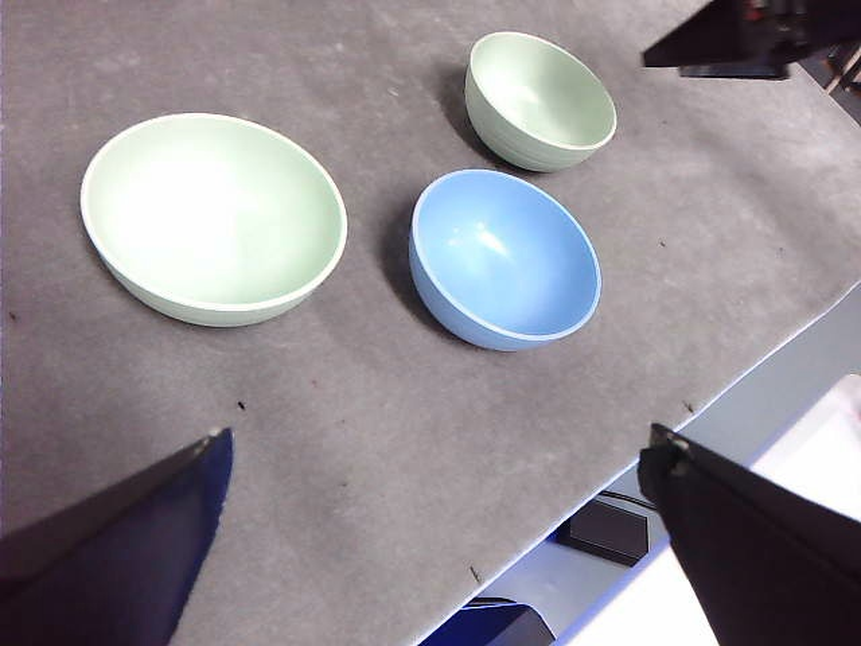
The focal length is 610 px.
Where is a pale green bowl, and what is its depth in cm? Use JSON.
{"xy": [217, 221], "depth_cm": 39.0}
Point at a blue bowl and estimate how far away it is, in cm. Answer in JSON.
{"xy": [503, 263], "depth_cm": 45.8}
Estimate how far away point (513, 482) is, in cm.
38.0
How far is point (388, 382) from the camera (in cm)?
38.5
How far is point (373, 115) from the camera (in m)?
0.510
